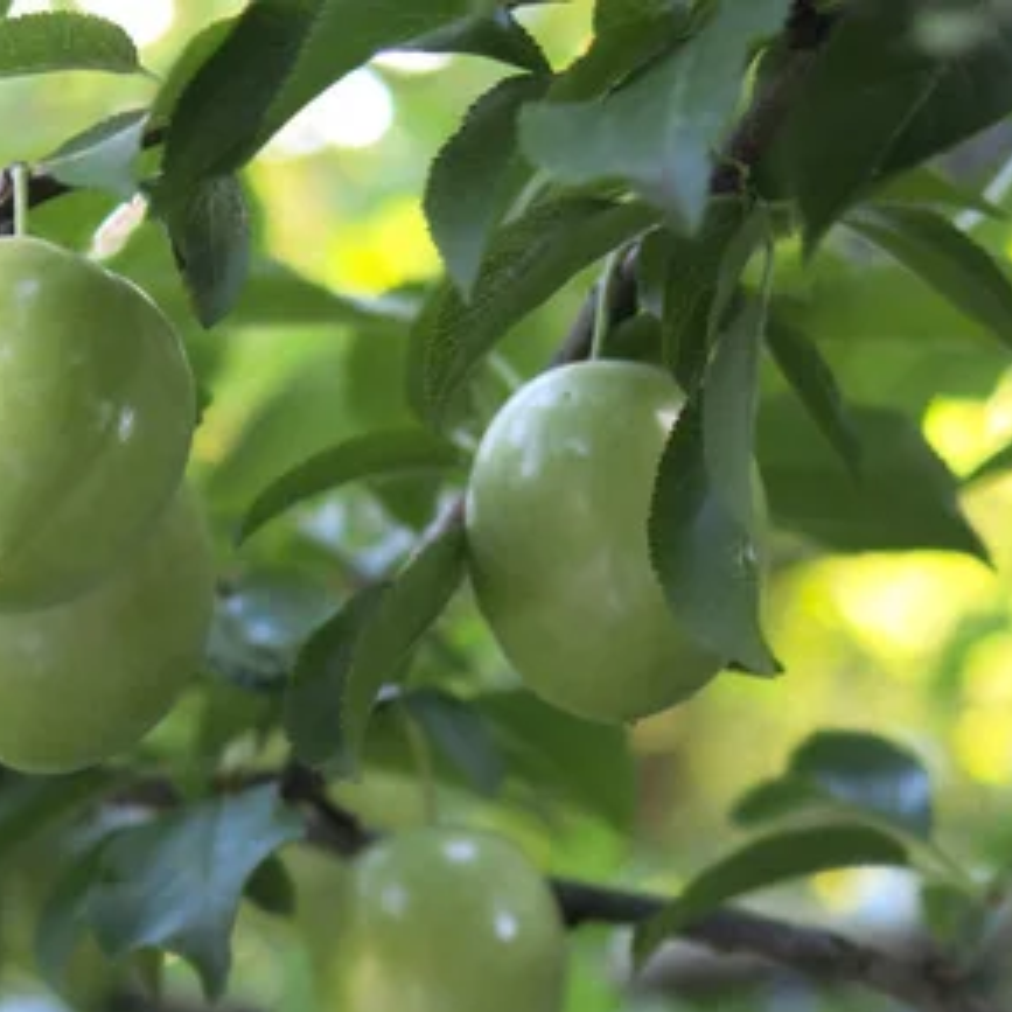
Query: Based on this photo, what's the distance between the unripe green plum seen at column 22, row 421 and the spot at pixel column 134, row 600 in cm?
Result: 4.3 cm.
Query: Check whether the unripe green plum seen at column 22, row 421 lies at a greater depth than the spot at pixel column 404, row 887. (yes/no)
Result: No.
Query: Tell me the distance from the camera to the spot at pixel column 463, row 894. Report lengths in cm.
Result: 45.9 cm.
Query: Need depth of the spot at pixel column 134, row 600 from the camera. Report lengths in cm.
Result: 39.0 cm.
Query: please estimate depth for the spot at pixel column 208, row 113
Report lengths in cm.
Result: 34.3 cm.
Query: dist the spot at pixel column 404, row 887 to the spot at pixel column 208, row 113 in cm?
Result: 15.0 cm.
